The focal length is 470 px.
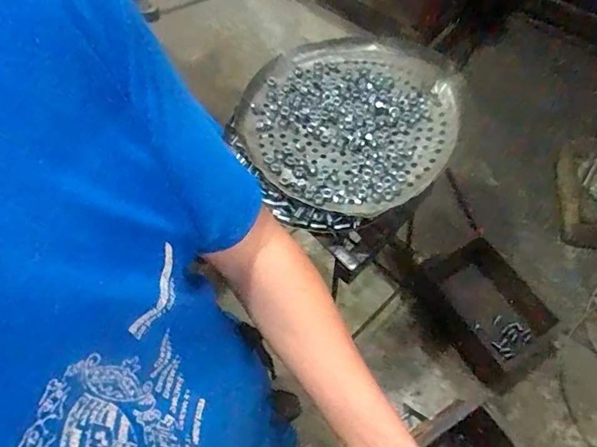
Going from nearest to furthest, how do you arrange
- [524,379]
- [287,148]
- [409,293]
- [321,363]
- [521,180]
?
[321,363], [287,148], [524,379], [409,293], [521,180]

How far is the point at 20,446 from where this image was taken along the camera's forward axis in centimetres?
21.1

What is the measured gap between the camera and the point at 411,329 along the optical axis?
1416 mm

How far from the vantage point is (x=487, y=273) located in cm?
137.9

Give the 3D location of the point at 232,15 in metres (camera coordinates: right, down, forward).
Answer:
(-0.296, -0.942, 2.140)

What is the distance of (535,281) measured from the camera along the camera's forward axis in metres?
1.500

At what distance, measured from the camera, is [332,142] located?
82.0 centimetres

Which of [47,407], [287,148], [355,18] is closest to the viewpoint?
[47,407]

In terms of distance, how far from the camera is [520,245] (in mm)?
1592

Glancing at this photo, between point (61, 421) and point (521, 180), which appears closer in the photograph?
point (61, 421)

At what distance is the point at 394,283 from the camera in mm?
1469

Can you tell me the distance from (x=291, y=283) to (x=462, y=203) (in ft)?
4.530

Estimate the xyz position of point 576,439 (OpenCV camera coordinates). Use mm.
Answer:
(757, 589, 1218)

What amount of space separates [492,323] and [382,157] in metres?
0.811

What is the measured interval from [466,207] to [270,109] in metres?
1.017

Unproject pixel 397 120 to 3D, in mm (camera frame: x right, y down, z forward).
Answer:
(177, -185, 820)

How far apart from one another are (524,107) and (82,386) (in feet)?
6.383

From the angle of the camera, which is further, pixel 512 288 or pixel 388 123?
pixel 512 288

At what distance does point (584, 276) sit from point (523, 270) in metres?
0.186

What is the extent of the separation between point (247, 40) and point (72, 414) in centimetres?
205.9

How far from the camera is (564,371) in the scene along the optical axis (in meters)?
1.295

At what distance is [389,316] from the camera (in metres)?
1.446

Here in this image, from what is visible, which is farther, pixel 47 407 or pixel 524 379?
pixel 524 379
